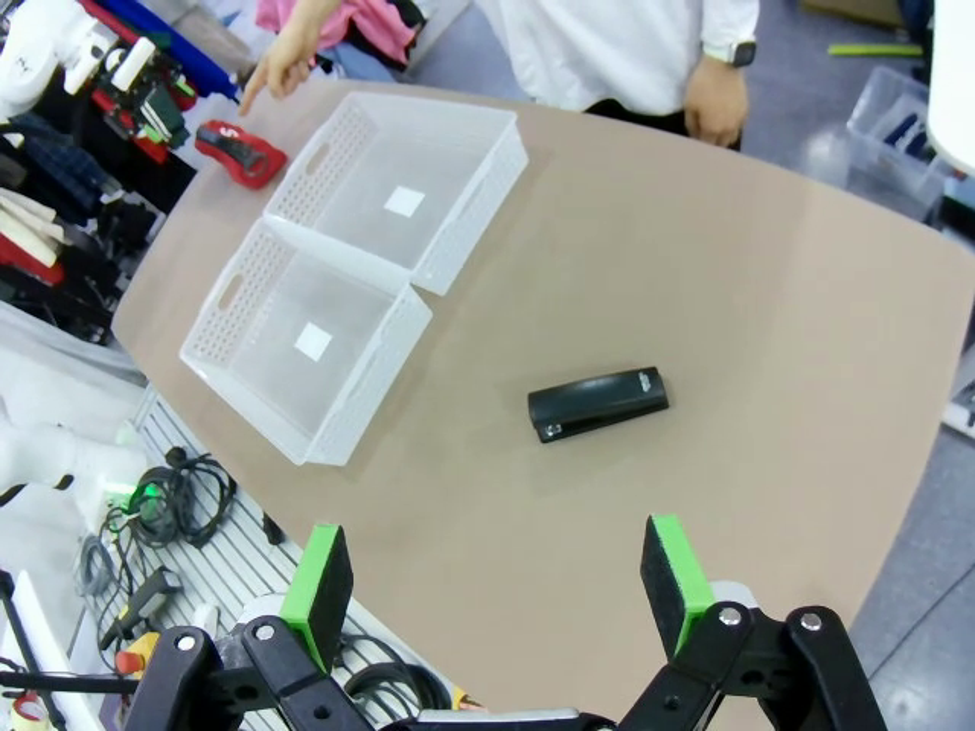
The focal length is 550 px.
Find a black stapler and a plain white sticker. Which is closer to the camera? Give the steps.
Black stapler: pixel (587, 404), depth ≈ 45.2 cm
Plain white sticker: pixel (404, 201), depth ≈ 66.6 cm
Depths: 45.2 < 66.6
Answer: black stapler
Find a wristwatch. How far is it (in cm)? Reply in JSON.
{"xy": [736, 54], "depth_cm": 53.6}
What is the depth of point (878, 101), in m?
1.260
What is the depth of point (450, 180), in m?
0.647
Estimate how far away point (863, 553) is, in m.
0.360
